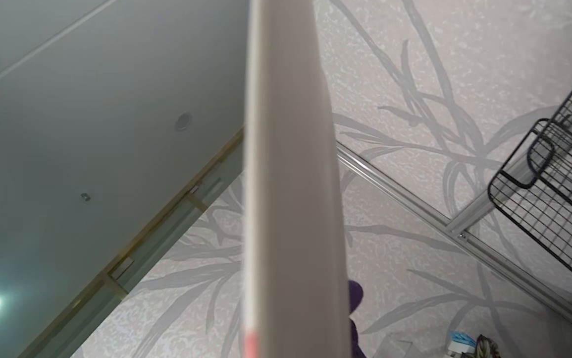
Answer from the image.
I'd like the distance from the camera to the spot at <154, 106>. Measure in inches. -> It's 83.0in away.
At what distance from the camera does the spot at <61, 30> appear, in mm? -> Looks like 1517mm.
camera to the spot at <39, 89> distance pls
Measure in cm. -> The camera is 157.1cm from the spot at <39, 89>.
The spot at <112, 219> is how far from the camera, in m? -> Close to 2.369m.
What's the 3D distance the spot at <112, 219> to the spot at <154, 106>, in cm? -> Looks like 78.5cm.
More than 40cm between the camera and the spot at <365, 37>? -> yes
